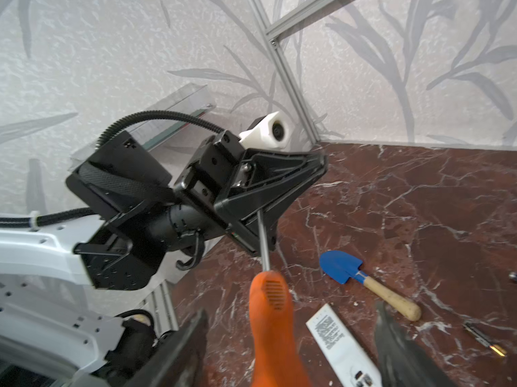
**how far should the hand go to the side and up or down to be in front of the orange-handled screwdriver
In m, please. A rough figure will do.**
Shift 0.00 m left and 0.01 m down.

